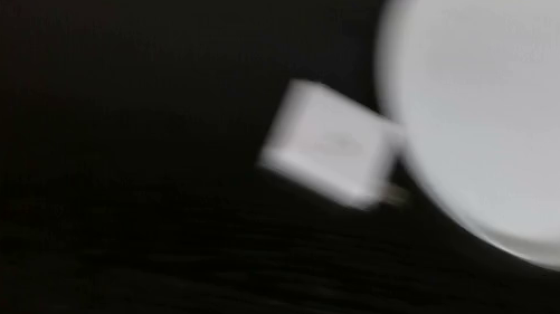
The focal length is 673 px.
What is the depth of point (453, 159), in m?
0.390
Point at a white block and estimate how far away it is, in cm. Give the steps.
Location: (330, 147)
Edges: (313, 189), (354, 103)
Size in pixels = √((354 − 313)² + (189 − 103)²) = 95 px
Physical size ≈ 5.3 cm
Distance from the camera = focal length × physical size ÷ size in pixels = 673 × 5.3 ÷ 95 = 37.5 cm
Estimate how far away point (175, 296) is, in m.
0.341
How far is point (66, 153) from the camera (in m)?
0.342
